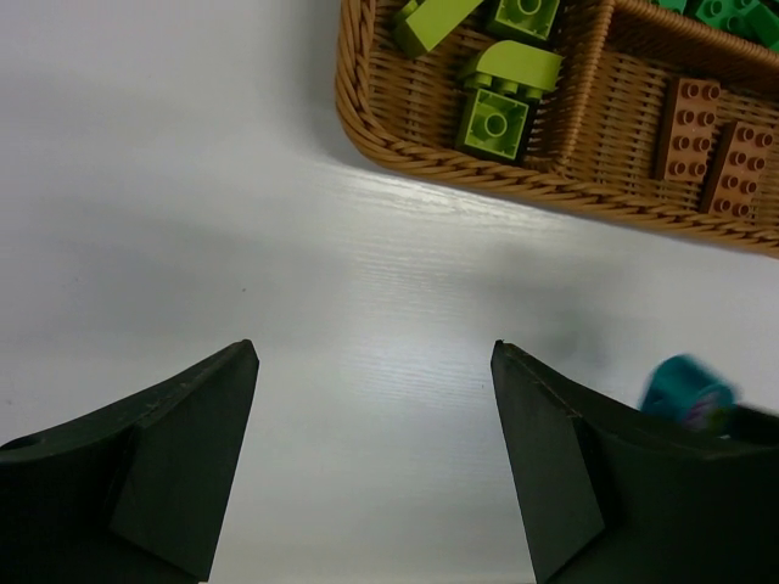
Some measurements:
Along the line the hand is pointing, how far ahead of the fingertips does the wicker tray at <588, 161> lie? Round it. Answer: around 0.18 metres
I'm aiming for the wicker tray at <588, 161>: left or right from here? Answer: right
